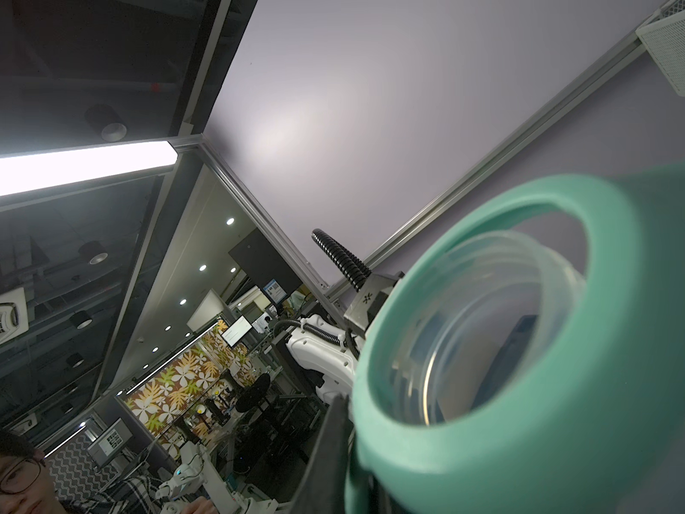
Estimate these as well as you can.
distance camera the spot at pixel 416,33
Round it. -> 50 centimetres
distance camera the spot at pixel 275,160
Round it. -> 75 centimetres
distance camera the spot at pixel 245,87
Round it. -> 71 centimetres
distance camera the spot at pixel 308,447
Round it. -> 257 centimetres
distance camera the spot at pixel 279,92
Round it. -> 67 centimetres
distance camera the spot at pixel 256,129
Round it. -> 75 centimetres
